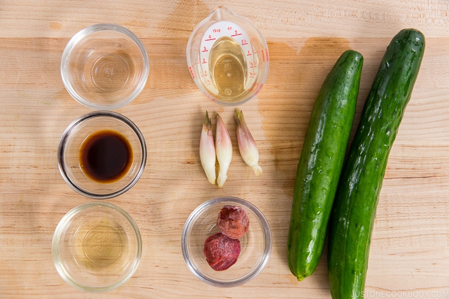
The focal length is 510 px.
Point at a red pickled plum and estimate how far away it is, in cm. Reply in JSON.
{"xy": [221, 251], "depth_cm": 39.9}
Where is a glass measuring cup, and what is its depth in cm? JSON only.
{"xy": [227, 58], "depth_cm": 42.5}
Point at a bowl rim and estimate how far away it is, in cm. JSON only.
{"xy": [64, 227], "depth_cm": 41.8}
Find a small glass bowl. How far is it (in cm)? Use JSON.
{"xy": [248, 243], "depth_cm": 42.1}
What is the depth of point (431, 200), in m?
0.428
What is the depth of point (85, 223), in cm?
42.4
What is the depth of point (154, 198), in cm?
42.4
